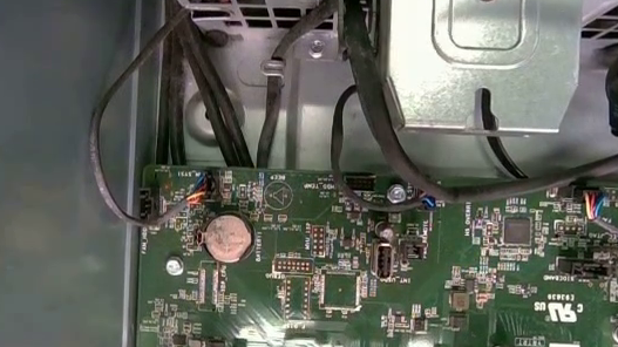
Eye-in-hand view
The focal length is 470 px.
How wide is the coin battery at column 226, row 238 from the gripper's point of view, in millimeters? 22 mm.
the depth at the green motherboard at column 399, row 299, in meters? 0.199 m.
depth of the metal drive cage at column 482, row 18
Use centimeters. 11.6 cm.
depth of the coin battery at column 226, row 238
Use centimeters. 19.5 cm.
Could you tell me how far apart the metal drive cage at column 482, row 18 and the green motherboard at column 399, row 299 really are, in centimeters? 12.3 cm.
